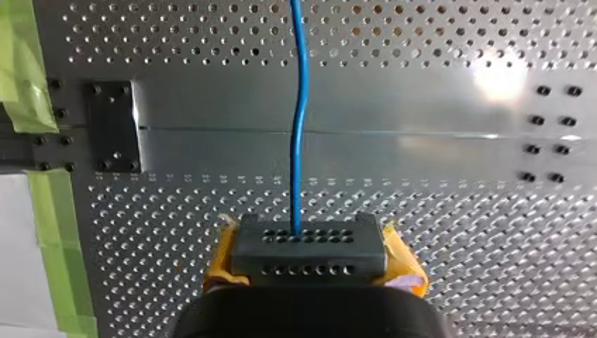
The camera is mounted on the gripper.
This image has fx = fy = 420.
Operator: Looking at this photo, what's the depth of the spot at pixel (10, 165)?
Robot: Around 484mm.
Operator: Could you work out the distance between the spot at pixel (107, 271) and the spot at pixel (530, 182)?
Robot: Around 491mm.
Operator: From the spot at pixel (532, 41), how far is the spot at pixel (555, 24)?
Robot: Around 24mm.
